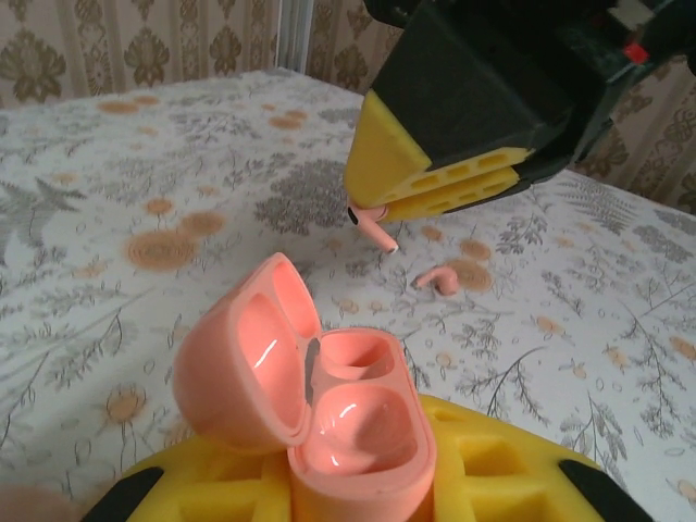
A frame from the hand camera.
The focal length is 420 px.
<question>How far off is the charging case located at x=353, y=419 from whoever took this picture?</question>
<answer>The distance from the camera to the charging case located at x=353, y=419 is 71 mm.</answer>
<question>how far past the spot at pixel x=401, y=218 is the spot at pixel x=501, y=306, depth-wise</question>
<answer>From the camera, the spot at pixel x=501, y=306 is more distant than the spot at pixel x=401, y=218 by 120 mm.</answer>
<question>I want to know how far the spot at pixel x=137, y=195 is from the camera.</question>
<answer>The z-distance from the camera to the spot at pixel x=137, y=195 is 327 mm.</answer>
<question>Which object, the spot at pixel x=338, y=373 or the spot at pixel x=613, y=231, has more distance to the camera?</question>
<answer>In this photo, of the spot at pixel x=338, y=373 and the spot at pixel x=613, y=231, the more distant one is the spot at pixel x=613, y=231.</answer>
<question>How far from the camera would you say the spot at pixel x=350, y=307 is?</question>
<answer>The camera is separated from the spot at pixel x=350, y=307 by 272 mm.</answer>
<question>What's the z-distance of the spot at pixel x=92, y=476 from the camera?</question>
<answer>As far as I can tell, the spot at pixel x=92, y=476 is 164 mm from the camera.</answer>
